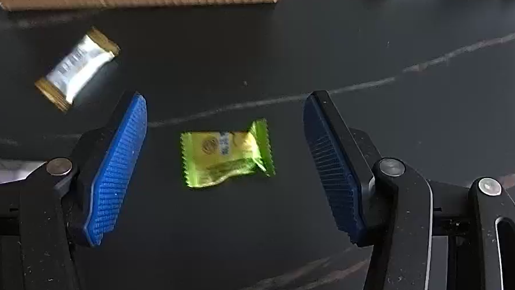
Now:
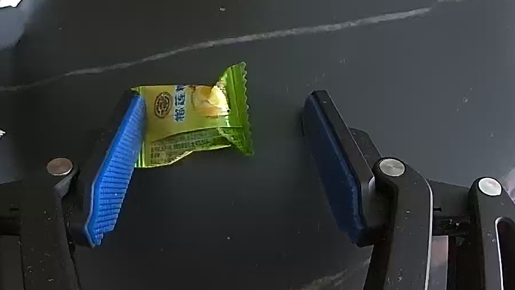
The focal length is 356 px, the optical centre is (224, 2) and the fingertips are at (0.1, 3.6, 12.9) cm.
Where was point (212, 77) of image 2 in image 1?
[245, 127]
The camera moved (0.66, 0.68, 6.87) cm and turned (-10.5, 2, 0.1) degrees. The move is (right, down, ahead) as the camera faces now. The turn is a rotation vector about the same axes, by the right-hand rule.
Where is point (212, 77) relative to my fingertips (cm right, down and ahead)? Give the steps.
Match in image 1: (245, 127)
Lens distortion: too large to triangulate
Estimated depth ≈ 13.5 cm
Right of the camera = (x − centre x) × depth / focal length = (212 − 224) × 13.5 / 356 = -0.5 cm
Down from the camera = (y − centre y) × depth / focal length = (77 − 2) × 13.5 / 356 = 2.8 cm
Offset = (right, down, depth) − fingertips = (-0.5, 2.8, 13.5) − (0.1, 3.6, 12.9) = (-0.6, -0.8, 0.6) cm
Between the fingers? maybe
